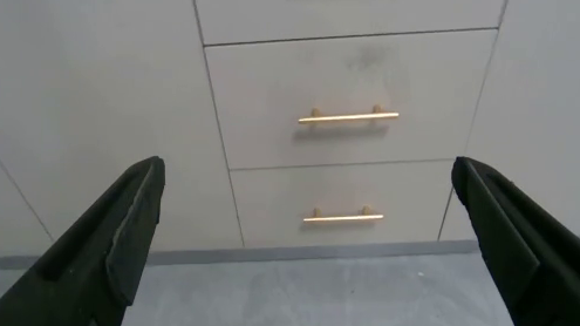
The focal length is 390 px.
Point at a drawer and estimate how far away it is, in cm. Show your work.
Location: (410, 73)
Edge pixels: (216, 108), (478, 93)
Apparent size = √((478 - 216)² + (108 - 93)²) = 262 px
Real size ≈ 41.7 cm
Depth = focal length × real size / apparent size = 390 × 41.7 / 262 = 62.1 cm
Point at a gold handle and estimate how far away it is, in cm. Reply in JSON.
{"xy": [380, 114], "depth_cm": 61.7}
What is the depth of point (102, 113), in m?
0.611
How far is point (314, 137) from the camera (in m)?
0.658
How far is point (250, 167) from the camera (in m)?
0.697
